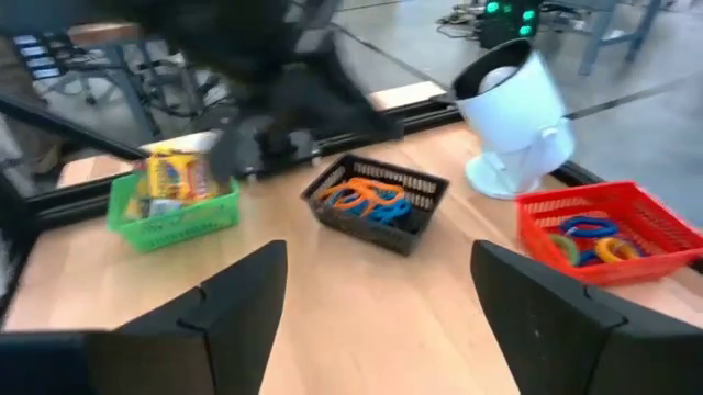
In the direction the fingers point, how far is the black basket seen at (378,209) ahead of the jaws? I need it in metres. 0.299 m ahead.
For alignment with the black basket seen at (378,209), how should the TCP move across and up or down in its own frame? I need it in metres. It's 0.023 m right and 0.109 m down in the gripper's frame.
